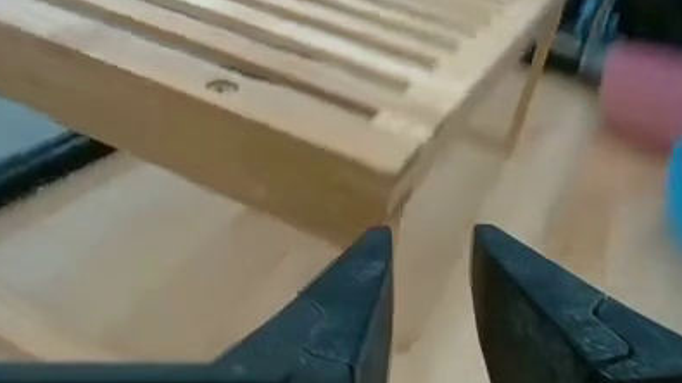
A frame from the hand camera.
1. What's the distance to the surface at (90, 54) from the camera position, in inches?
The camera is 5.7 in from the surface at (90, 54).
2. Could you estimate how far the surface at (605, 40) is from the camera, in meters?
Its depth is about 0.768 m.
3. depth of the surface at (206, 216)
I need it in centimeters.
It's 36.7 cm away.
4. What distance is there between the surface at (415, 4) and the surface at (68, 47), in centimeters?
Around 15.0 cm.
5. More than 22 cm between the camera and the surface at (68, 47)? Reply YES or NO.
NO.
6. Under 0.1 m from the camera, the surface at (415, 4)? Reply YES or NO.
NO.
